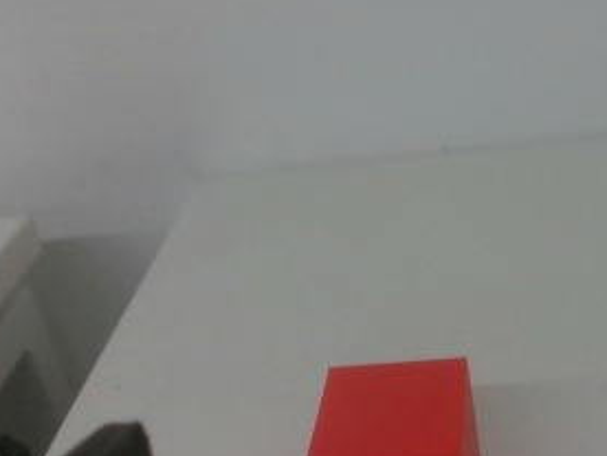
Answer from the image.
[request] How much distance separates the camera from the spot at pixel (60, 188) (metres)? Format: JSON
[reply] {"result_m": 0.699}
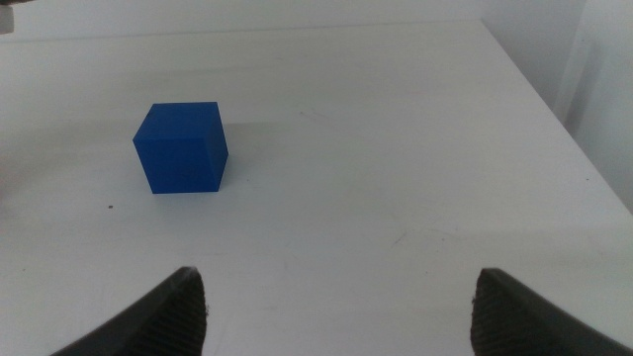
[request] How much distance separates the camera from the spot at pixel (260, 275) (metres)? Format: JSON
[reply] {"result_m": 0.285}
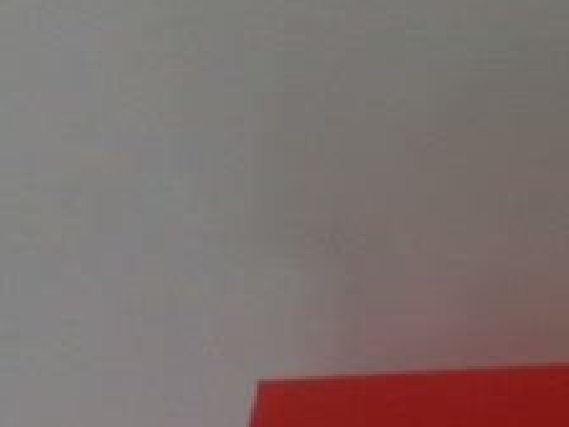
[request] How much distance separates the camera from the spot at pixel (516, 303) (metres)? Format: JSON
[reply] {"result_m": 0.146}
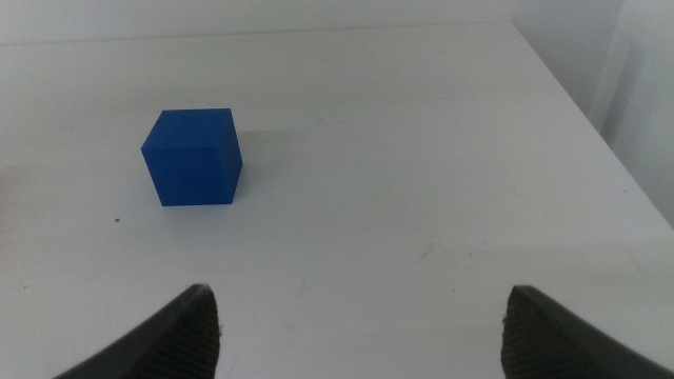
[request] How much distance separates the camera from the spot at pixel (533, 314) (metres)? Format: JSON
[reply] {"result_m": 0.102}
